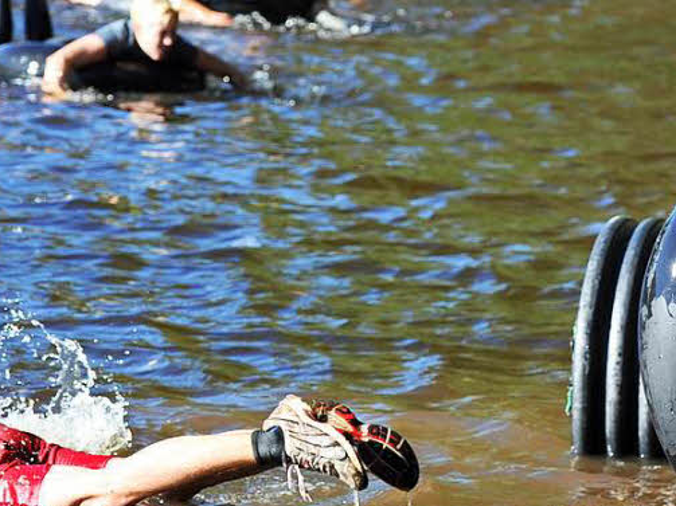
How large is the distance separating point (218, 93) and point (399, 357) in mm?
10515

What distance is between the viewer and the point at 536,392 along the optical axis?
56.0 ft

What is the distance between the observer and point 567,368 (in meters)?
17.8

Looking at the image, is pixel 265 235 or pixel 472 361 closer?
pixel 472 361

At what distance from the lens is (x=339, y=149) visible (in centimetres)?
2513

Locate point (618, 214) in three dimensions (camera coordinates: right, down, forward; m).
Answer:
(1.64, -0.23, 22.08)

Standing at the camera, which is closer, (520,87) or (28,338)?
(28,338)

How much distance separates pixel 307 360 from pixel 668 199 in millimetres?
5720

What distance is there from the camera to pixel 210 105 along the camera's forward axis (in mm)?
27548

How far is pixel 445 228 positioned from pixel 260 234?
1126 millimetres

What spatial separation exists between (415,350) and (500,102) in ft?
32.7

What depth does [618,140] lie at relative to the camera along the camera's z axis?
25716 millimetres

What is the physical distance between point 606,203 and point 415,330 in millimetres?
4394

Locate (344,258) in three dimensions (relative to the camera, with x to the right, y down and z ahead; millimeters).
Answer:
(37, 29, 20613)

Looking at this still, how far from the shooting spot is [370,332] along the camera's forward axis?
60.3ft

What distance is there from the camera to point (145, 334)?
59.6ft

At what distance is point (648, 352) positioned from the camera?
1166cm

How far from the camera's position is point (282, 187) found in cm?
2337

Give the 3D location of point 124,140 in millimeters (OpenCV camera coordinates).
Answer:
(-1430, -755, 25340)

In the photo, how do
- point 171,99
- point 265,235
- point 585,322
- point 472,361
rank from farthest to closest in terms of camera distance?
point 171,99 → point 265,235 → point 472,361 → point 585,322

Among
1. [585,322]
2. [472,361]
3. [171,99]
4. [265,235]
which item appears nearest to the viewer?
[585,322]

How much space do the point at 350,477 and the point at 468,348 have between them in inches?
231

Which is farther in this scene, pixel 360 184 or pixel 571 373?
pixel 360 184
